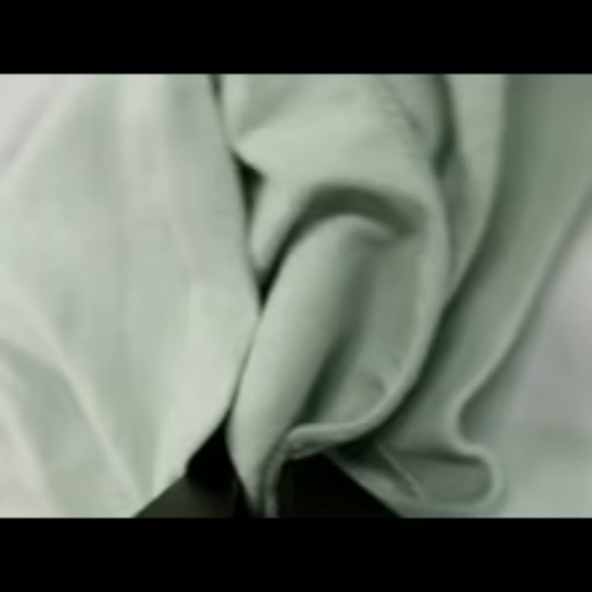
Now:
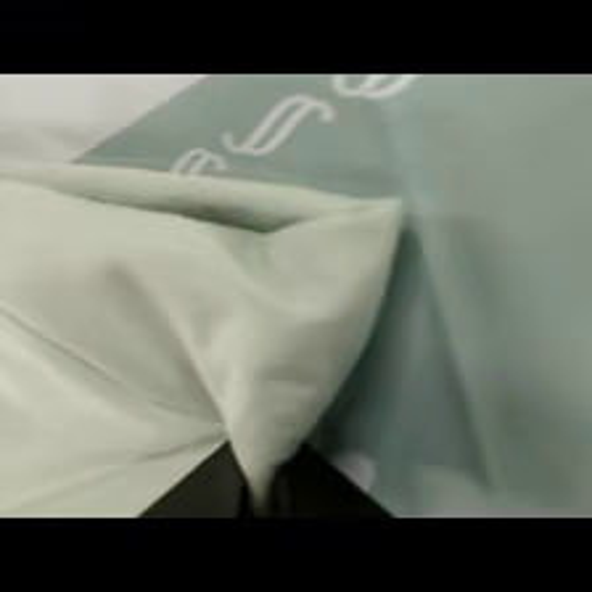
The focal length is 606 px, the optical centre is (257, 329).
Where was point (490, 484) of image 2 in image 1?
out of view
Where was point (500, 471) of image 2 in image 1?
out of view
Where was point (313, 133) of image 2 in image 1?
out of view
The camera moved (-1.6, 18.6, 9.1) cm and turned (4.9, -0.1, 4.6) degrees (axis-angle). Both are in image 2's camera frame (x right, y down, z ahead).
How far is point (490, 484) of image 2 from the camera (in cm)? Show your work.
Same point in image 1: out of view, so can't triangulate
Estimated depth ≈ 13.4 cm
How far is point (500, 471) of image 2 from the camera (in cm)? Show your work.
Same point in image 1: out of view, so can't triangulate
Estimated depth ≈ 13.2 cm
